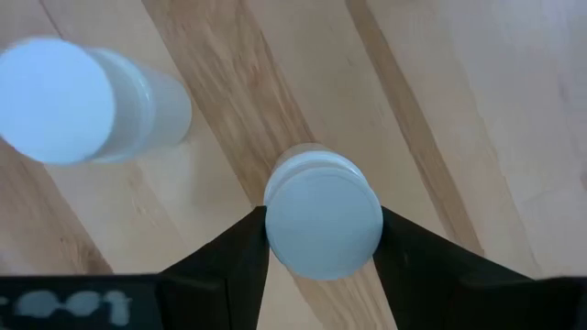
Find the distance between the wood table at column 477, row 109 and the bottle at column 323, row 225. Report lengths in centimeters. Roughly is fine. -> 13 cm
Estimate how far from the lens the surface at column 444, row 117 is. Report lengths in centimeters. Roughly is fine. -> 16 cm
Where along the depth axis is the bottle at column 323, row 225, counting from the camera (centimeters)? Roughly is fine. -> 9 cm
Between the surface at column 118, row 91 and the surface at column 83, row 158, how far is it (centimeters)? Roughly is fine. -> 2 cm
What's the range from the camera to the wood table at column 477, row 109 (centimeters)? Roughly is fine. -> 16 cm
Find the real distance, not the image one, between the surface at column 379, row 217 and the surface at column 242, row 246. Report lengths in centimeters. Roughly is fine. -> 4 cm
